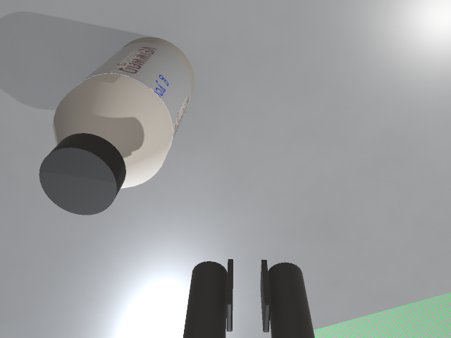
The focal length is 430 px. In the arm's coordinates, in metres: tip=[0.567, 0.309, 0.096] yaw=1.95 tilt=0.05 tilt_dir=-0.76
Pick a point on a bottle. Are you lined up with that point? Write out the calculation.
Bottle: pixel (117, 125)
Spot straight below the gripper: (254, 80)
Error right in the picture ≈ -0.055 m
Error up in the picture ≈ 0.014 m (as if seen from straight overhead; perspective puts the point's pixel below the landing spot)
Picture right, in the arm's axes = (cos(yaw), sin(yaw)) = (cos(1.95), sin(1.95)) = (-0.370, 0.929)
Picture up, in the arm's axes = (-sin(yaw), cos(yaw)) = (-0.929, -0.370)
Move = error right × picture right + error up × picture up = -0.055 × (-0.370, 0.929) + 0.014 × (-0.929, -0.370) = (0.007, -0.056) m
New position = tip + move = (0.567, 0.309) + (0.007, -0.056) = (0.574, 0.253) m
Length of the move = √(0.007² + (-0.056)²) = 0.056 m
Lined up (within 0.02 m)? 0.056 ≥ 0.02, so no
